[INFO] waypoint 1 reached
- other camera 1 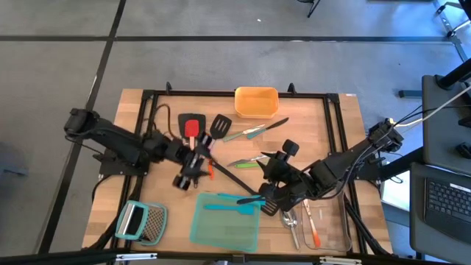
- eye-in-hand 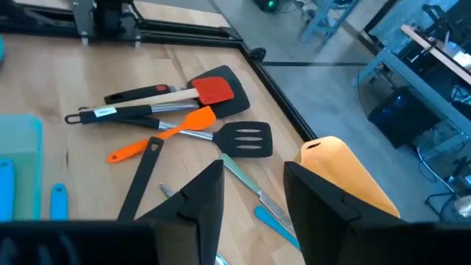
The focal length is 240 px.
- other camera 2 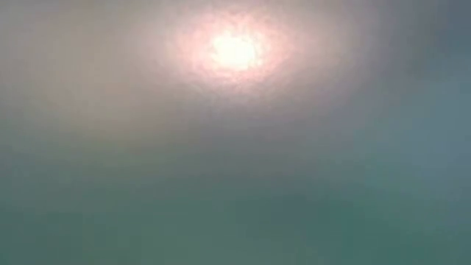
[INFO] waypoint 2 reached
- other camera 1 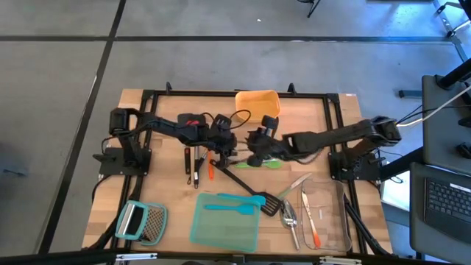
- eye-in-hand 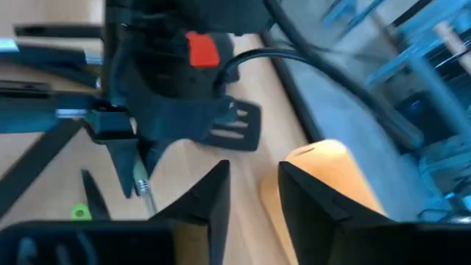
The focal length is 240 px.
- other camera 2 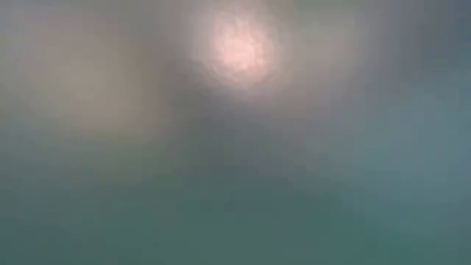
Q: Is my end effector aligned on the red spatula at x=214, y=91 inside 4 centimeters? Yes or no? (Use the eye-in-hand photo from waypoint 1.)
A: no
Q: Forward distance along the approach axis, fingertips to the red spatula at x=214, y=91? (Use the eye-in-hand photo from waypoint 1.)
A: approximately 42.4 centimeters
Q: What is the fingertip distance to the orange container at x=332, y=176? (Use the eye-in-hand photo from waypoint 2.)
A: approximately 34.1 centimeters
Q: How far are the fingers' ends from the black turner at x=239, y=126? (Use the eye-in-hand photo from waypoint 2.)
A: approximately 23.8 centimeters
